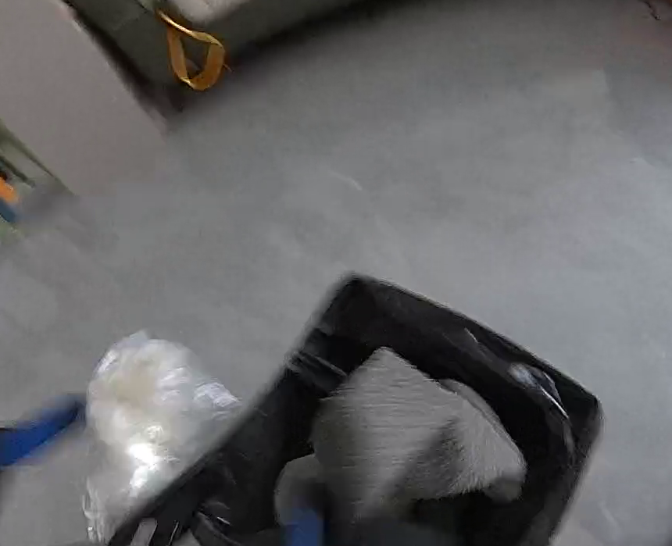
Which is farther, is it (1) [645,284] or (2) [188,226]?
(2) [188,226]

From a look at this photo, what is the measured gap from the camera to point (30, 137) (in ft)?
3.76

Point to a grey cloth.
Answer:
(413, 447)

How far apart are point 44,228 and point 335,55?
3.433ft

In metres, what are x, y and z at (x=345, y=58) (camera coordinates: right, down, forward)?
(0.025, -0.625, 1.293)

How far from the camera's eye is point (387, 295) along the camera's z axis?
525mm

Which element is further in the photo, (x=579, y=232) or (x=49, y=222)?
(x=49, y=222)

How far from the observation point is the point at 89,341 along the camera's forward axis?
0.99 metres

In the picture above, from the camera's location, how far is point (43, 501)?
803 mm

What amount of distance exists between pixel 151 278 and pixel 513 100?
0.91 meters

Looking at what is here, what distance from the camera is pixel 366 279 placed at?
541mm

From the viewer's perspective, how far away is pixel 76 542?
72.3 centimetres

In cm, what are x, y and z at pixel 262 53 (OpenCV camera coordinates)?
(-24.1, -74.3, 147.2)

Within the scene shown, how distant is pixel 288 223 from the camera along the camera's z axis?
973 mm

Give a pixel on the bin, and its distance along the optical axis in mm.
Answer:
(546, 471), 389 mm

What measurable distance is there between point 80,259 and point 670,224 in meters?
1.37

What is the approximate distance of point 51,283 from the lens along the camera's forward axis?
118.3 centimetres

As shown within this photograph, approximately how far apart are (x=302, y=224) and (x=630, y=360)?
64.5cm

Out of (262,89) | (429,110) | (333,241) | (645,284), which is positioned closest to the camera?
(645,284)
